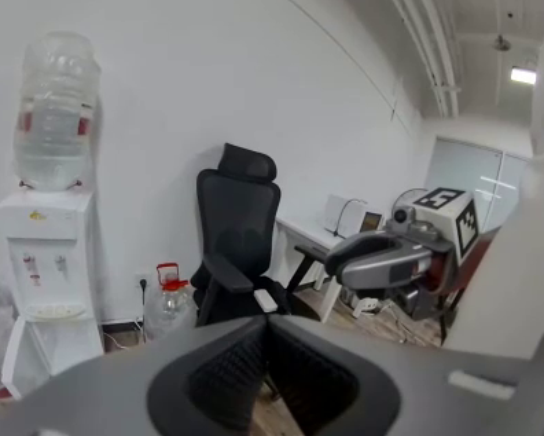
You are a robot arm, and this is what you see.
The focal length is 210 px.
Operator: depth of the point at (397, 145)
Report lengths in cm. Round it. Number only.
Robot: 251
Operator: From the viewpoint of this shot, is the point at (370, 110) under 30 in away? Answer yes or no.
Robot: no
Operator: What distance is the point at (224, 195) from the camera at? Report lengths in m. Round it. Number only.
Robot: 1.01
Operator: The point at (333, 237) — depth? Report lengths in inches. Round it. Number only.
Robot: 52
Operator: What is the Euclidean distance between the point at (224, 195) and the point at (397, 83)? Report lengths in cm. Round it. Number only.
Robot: 265
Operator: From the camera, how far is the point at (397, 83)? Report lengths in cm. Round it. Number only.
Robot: 212
